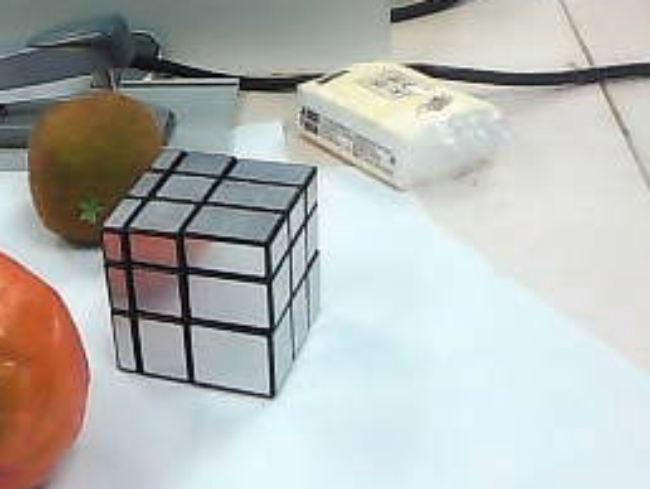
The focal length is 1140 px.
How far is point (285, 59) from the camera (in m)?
0.608
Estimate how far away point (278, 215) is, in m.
0.361
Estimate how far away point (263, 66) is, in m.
0.613
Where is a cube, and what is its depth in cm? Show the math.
Pixel: (210, 245)
Opposite edges: (195, 384), (225, 157)
Span in the image = sqrt((225 - 195)^2 + (384 - 157)^2) = 229 px
Real span: about 7.8 cm
Distance = focal length * real span / span in the image = 1140 * 7.8 / 229 = 38.8 cm
